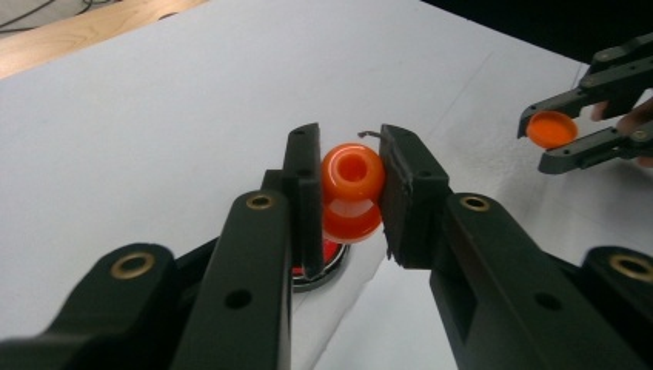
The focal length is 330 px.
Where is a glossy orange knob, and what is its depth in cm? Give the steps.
Pixel: (351, 165)
Opposite edges: (353, 144), (353, 242)
Apparent size = 242 - 144 = 98 px
Actual size ≈ 3.1 cm
Depth = focal length · actual size / apparent size = 330 · 3.1 / 98 = 10.4 cm
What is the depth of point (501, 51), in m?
0.390
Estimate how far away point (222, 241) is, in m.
0.063
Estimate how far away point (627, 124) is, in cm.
23.8
